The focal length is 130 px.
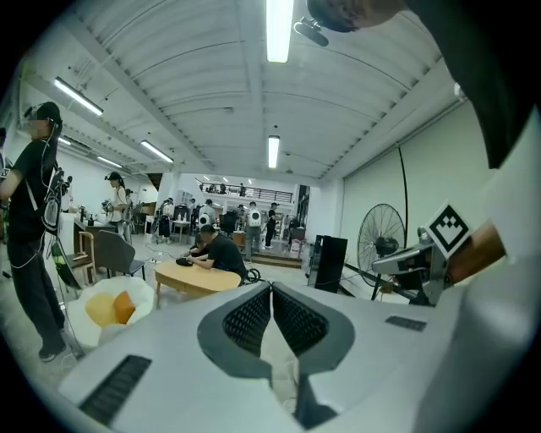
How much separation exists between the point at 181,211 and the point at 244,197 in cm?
257.3

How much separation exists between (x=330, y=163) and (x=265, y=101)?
2395 mm

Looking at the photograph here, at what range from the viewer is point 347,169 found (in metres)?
2.762

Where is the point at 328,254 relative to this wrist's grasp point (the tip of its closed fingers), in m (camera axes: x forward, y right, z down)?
(1.764, 0.883, 0.508)

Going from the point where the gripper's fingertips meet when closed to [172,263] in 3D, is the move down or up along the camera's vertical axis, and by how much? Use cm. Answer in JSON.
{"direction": "down", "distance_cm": 52.6}

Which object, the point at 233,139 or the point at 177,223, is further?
the point at 177,223

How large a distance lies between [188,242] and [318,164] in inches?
193.66

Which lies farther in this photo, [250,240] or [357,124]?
[250,240]

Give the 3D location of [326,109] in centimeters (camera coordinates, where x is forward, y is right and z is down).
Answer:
(153.9, 85.8, -171.8)

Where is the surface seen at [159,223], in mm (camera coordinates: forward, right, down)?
(3587, -3885, 151)

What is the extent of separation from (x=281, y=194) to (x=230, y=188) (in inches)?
84.63

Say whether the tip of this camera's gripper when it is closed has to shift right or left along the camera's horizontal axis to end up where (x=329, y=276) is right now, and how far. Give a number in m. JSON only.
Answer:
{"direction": "right", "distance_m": 0.919}

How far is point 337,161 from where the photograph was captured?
3032 mm

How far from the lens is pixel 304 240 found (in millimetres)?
4482

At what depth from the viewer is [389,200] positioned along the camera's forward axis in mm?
1679

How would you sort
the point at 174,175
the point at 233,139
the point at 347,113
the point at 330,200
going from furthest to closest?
the point at 174,175 > the point at 330,200 > the point at 233,139 > the point at 347,113

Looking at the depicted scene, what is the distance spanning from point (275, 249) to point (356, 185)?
333.9 cm

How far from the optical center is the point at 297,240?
4.336m

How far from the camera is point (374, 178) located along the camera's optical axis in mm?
2043

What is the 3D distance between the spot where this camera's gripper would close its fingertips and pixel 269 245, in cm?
478.9

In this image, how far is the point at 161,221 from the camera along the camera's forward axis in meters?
3.608

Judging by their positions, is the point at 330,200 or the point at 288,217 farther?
the point at 288,217

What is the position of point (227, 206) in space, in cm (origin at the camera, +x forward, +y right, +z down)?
(512.8, -182.0, -52.1)

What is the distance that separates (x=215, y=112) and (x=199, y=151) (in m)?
1.813

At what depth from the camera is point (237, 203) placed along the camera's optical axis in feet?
16.875

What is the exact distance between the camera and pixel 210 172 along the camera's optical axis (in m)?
4.308

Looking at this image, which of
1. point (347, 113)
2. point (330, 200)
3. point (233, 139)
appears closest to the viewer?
point (347, 113)
